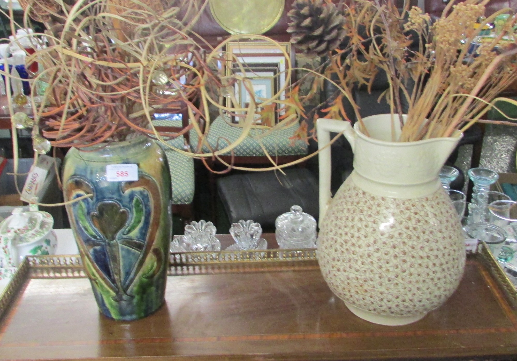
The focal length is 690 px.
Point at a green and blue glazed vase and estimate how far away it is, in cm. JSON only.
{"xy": [121, 224], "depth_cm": 99.2}
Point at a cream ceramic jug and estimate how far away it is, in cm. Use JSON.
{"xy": [389, 224], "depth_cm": 96.5}
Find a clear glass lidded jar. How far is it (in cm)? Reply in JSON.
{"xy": [295, 229], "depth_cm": 131.5}
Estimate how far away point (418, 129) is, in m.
0.975
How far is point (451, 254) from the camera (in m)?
0.983
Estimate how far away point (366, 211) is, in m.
0.981
